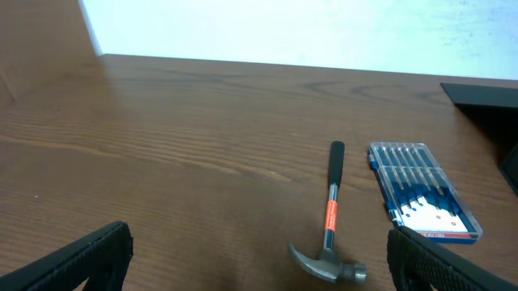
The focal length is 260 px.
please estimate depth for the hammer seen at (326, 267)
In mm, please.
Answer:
211 mm
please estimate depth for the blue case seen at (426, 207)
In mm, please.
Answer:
266 mm
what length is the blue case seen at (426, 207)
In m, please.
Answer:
0.133 m
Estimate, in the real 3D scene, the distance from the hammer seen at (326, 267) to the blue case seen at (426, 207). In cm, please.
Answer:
13.3 cm
